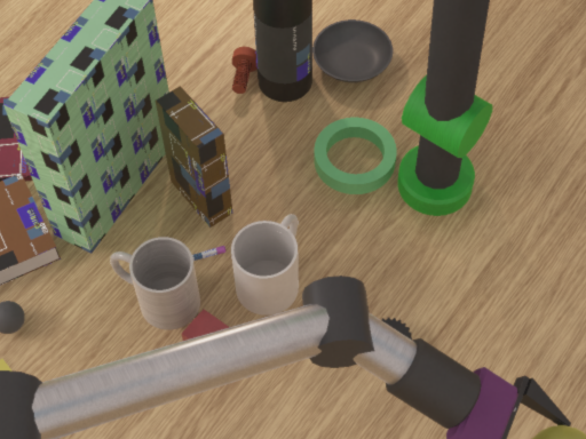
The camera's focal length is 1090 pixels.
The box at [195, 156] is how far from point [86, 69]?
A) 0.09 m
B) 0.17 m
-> B) 0.17 m
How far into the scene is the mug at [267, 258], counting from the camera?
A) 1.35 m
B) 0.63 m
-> A) 1.35 m
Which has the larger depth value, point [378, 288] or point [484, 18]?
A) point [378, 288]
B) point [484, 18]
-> A) point [378, 288]
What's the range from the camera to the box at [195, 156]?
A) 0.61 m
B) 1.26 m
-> B) 1.26 m
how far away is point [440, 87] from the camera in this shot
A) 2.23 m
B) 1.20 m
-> B) 1.20 m
